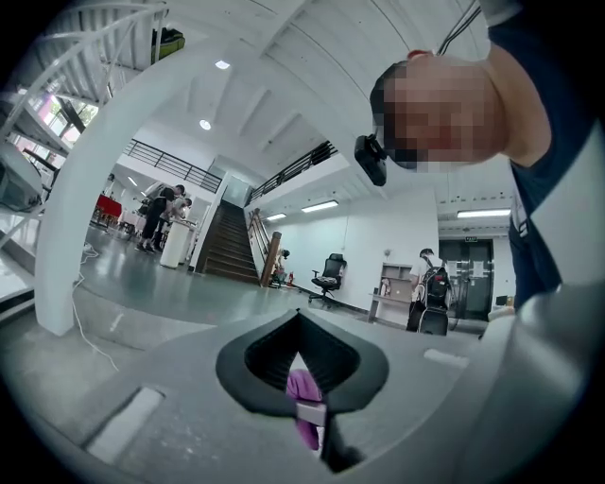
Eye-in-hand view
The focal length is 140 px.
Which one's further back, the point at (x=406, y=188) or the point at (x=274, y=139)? The point at (x=274, y=139).
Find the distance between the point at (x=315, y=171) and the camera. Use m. 2.92m.
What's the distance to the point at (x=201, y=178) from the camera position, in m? 5.47m.
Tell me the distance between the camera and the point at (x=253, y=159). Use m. 6.80m.
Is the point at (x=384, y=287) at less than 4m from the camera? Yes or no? Yes.
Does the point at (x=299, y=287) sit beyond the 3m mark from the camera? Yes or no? Yes.
